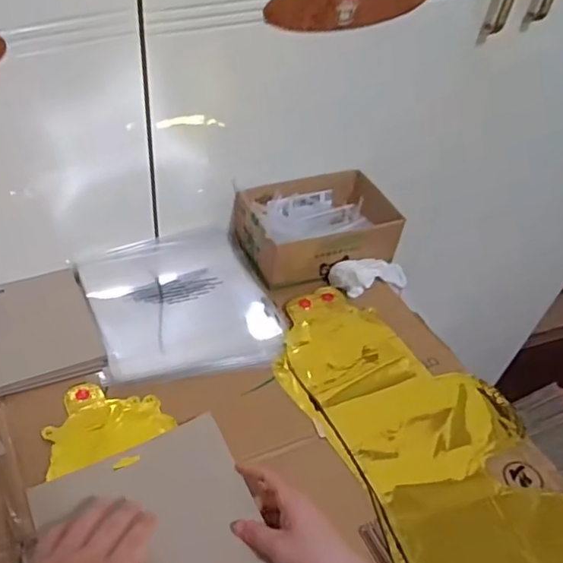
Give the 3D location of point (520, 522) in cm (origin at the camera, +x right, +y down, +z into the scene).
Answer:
(22.5, 23.2, 52.7)

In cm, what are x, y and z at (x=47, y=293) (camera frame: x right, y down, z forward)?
(-29.3, 1.7, 66.4)

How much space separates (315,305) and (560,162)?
856mm

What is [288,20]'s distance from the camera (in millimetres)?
658

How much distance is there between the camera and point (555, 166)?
1322 mm

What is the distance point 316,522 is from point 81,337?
0.392 m

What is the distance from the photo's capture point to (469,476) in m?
0.552

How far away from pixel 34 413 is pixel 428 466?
0.409 meters

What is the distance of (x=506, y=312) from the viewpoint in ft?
4.984

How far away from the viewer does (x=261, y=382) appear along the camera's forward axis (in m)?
0.623

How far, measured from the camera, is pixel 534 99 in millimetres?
1297

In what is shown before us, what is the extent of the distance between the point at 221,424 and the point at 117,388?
12.2 centimetres

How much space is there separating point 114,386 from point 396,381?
1.027ft

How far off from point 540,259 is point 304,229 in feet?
2.810

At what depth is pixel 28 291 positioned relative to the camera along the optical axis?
26.05 inches

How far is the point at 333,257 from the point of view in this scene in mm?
737

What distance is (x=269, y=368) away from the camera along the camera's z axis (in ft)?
2.071

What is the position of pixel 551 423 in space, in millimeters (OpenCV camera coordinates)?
(449, 249, 972)

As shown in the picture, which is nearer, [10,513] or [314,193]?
[10,513]

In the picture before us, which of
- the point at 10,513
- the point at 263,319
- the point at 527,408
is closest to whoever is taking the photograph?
the point at 10,513

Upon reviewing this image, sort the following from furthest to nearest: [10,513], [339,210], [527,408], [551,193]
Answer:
[551,193] > [527,408] > [339,210] > [10,513]

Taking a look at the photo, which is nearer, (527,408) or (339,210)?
(339,210)

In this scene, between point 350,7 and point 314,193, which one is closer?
point 350,7
